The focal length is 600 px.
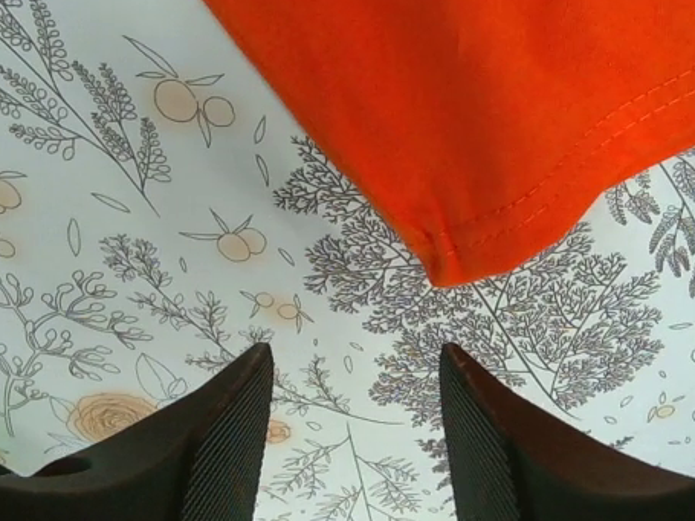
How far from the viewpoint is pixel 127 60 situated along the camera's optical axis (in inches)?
5.81

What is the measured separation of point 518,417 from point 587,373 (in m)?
0.14

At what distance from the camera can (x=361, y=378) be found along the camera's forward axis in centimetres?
22.2

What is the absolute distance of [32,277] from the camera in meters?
0.19

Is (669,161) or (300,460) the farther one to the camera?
(300,460)

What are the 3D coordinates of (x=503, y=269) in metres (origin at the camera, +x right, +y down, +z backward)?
(0.046, 0.003, -0.177)

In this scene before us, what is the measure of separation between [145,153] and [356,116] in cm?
5.8

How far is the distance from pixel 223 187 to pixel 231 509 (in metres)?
0.10

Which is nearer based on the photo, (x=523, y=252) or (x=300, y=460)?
(x=523, y=252)

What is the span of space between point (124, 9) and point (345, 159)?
6.4cm

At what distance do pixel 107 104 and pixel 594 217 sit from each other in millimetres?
139

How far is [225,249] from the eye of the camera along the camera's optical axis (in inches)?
7.24

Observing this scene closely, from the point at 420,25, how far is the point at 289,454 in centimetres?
18.2

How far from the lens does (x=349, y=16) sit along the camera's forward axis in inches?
5.45

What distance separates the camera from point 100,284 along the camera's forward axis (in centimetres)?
19.2

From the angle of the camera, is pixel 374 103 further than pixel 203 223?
No

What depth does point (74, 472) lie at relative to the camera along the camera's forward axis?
0.226 feet

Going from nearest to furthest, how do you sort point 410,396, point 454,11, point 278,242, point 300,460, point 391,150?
1. point 454,11
2. point 391,150
3. point 278,242
4. point 410,396
5. point 300,460

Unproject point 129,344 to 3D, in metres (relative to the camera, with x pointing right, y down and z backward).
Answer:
(-0.076, 0.029, -0.210)

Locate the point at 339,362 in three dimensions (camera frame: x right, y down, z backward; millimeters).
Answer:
(-3, 37, -216)

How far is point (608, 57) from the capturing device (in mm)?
143

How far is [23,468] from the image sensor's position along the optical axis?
0.26 metres

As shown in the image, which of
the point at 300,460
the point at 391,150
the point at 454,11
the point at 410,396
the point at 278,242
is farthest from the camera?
the point at 300,460
